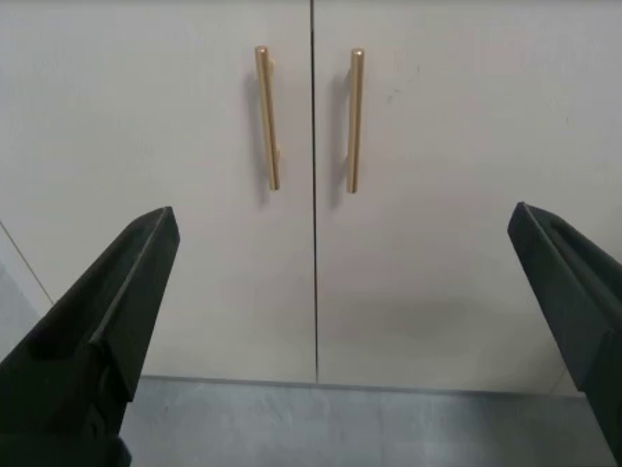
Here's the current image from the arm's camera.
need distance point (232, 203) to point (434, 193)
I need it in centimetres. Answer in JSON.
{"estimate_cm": 21.9}

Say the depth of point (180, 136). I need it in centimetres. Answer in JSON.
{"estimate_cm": 43.7}

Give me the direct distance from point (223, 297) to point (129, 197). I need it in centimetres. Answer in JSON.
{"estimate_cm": 19.4}

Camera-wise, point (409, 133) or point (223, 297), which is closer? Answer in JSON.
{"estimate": "point (409, 133)"}

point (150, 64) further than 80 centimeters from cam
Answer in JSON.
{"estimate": false}

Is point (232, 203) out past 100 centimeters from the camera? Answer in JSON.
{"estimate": false}

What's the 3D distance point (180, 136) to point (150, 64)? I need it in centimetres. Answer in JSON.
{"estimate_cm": 7.3}

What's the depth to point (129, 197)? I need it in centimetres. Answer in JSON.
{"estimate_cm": 49.3}

